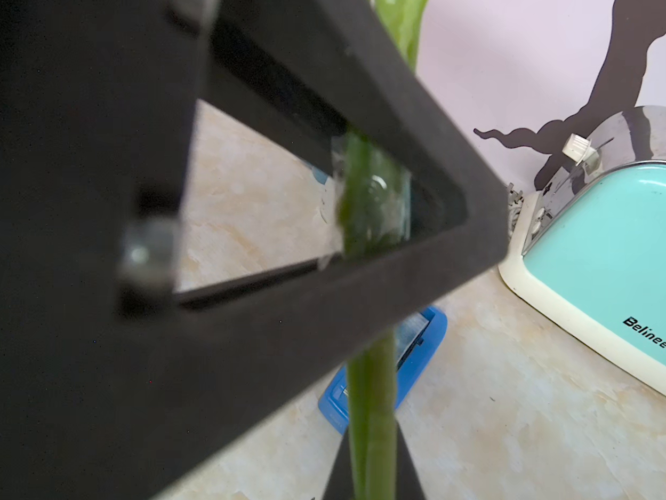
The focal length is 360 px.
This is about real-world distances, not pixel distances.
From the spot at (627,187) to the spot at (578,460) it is 23cm.
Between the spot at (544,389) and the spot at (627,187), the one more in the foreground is the spot at (627,187).
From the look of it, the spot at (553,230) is 34cm from the camera.
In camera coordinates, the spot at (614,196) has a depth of 28cm.
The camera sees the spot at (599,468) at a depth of 30cm.
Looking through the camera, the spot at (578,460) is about 30cm away.
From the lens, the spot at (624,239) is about 29cm away.
